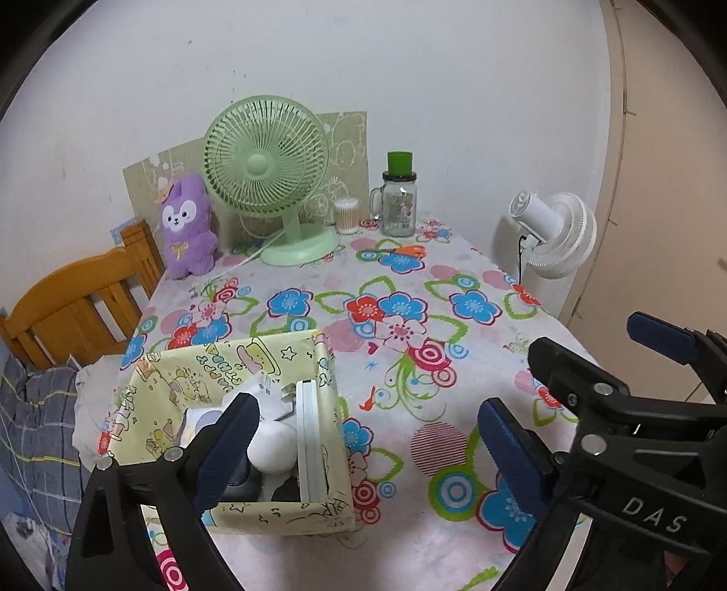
i need the depth for the surface at (454, 87)

20.1 inches

Guess how far the surface at (421, 137) is from the lens.

23.3 inches

What is the distance between the surface at (404, 89) and the surface at (454, 87), measured point to point?

5.7 inches

distance from camera to the surface at (323, 380)?

7.8 inches

Which is nearer in depth, the surface at (517, 334) or the surface at (290, 443)?

the surface at (290, 443)

Estimate the distance between the camera and the surface at (404, 89).

19.6 inches

Along the viewing direction, how far away is the surface at (333, 384)?

8.2 inches

